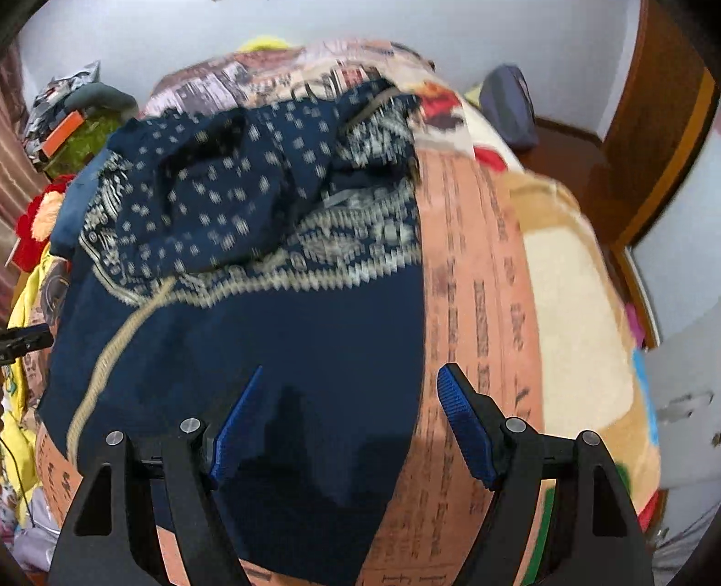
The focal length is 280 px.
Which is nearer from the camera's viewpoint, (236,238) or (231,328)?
(231,328)

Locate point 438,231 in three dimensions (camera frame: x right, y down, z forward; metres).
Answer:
(0.073, -0.057, 0.252)

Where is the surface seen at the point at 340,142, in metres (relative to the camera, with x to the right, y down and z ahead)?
(-0.021, -0.166, 0.281)

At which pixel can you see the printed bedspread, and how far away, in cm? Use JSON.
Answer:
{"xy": [478, 314], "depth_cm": 20.5}

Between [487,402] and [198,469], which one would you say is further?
[487,402]

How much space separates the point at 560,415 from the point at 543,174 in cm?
132.1

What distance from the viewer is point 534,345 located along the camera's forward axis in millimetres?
183

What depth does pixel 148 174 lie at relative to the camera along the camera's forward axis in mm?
239

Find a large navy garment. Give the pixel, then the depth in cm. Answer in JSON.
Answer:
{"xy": [285, 342], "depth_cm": 16.6}

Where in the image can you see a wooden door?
(661,131)

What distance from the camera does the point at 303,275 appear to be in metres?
0.20

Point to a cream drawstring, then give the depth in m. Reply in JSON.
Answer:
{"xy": [111, 356], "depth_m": 0.136}

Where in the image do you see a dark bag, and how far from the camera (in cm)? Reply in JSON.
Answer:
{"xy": [509, 108], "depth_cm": 98.6}

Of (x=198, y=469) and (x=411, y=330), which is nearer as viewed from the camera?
(x=198, y=469)

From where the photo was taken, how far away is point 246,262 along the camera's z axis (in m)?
0.21

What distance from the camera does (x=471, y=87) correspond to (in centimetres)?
113.2

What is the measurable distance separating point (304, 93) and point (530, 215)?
0.42m

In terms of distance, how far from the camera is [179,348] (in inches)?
5.86

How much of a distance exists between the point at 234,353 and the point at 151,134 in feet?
1.15

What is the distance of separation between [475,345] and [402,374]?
0.07 meters

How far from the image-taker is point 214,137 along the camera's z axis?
0.23 metres

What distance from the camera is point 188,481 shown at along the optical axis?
45mm
